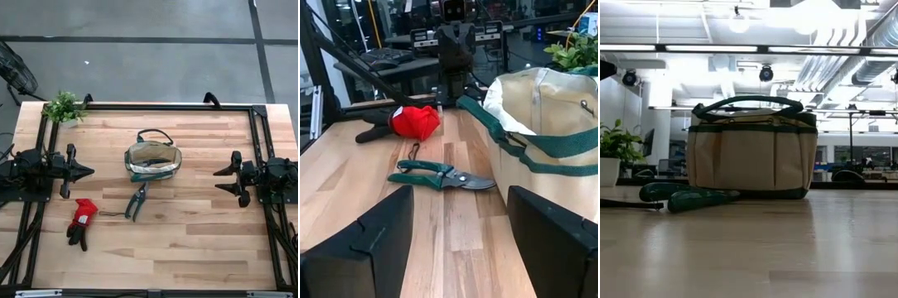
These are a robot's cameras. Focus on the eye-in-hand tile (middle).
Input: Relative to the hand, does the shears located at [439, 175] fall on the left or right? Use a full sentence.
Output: To grasp the shears located at [439, 175], the jaws have to slide left.
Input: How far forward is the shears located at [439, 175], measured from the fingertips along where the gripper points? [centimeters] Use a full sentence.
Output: The axial distance from the jaws to the shears located at [439, 175] is 27.6 cm.
